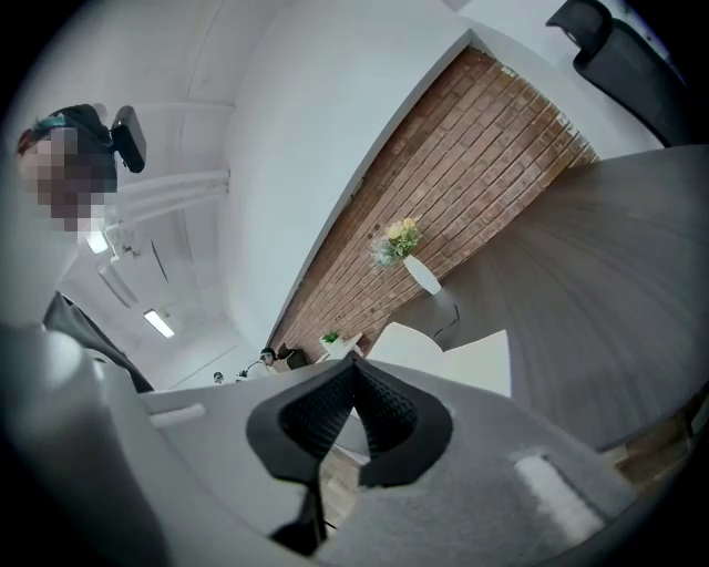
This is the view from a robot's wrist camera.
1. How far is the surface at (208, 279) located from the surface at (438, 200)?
366.0 centimetres
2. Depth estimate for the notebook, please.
26.5 centimetres
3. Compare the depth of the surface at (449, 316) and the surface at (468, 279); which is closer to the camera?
The surface at (449, 316)
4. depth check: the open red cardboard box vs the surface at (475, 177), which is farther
I don't see any open red cardboard box in this image.
